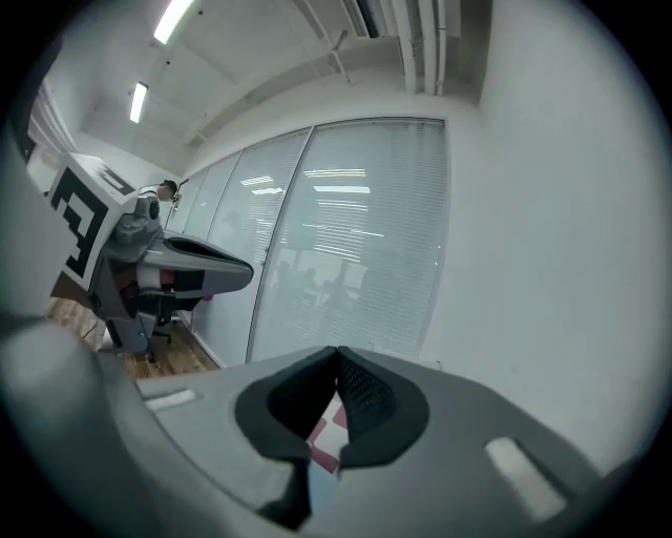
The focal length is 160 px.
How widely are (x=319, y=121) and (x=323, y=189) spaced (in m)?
0.838

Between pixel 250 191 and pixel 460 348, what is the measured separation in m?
1.983

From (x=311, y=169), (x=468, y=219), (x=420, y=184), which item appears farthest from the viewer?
(x=311, y=169)

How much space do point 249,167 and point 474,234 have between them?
2083 mm

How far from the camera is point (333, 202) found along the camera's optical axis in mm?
973

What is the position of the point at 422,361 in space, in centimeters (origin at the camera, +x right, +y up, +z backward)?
(41.0, -44.7, -63.8)

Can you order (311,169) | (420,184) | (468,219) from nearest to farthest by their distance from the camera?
(468,219)
(420,184)
(311,169)

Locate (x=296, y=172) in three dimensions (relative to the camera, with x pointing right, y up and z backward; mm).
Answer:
(-326, 778, -1149)

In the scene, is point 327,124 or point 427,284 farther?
point 327,124

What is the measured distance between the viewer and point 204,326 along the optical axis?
143.4 cm

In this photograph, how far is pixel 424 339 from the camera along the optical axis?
2.179 ft

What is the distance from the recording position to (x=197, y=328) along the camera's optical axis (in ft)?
4.910

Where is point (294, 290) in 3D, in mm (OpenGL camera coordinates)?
(-273, -142, -993)

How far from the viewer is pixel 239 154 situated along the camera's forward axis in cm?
159.8

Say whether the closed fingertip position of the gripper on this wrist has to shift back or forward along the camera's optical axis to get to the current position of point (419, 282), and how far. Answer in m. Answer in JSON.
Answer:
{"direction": "forward", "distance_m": 0.618}

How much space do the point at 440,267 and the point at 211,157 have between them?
3683 millimetres

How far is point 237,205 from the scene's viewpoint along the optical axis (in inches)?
55.28

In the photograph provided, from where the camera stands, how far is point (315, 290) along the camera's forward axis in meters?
0.934

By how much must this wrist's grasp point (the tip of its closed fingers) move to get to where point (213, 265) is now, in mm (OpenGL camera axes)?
(-99, 56, -10)

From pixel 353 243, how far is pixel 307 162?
829 mm

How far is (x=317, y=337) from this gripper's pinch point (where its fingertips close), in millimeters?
865

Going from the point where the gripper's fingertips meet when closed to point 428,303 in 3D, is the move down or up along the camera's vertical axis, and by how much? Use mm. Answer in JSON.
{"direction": "down", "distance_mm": 115}

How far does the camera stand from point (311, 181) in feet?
3.527

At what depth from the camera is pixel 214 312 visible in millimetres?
1356

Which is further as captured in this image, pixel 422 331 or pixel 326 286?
pixel 326 286

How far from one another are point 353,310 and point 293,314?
40.1 centimetres

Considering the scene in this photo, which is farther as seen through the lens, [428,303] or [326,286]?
[326,286]
